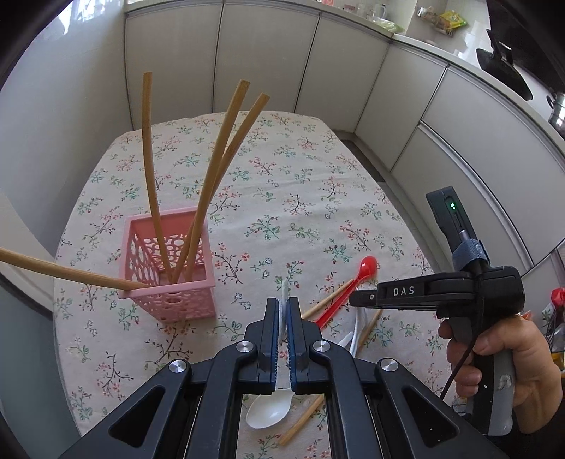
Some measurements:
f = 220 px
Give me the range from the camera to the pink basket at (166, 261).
The depth is 7.2 inches.
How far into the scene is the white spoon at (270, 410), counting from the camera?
Estimated at 7.0 inches.
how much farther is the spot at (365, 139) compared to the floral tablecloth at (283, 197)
The spot at (365, 139) sits 28.2 inches further back.
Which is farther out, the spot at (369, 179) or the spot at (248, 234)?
The spot at (369, 179), by depth.
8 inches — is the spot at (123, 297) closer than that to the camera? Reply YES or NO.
YES
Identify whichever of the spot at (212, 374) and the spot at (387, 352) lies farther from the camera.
The spot at (387, 352) sits farther back.
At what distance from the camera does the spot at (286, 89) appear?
Looks like 32.7 inches.
